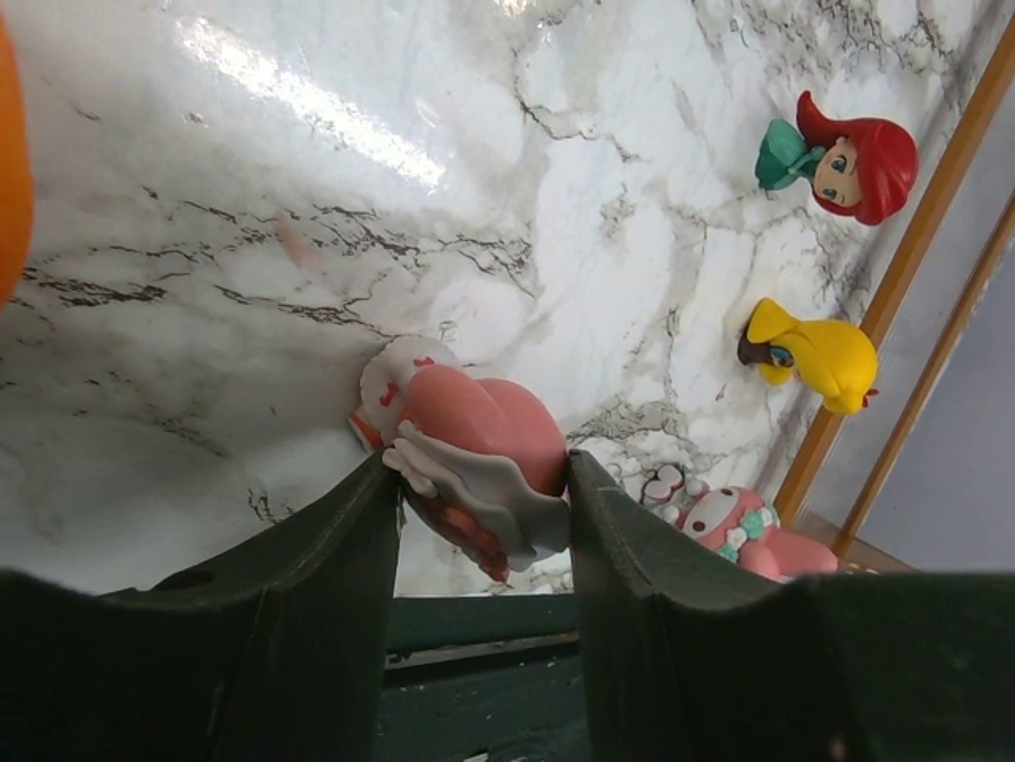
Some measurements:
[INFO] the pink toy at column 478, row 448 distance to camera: 4.9in.
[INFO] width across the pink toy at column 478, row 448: 1.4in.
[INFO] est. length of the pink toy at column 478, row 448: 2.5in.
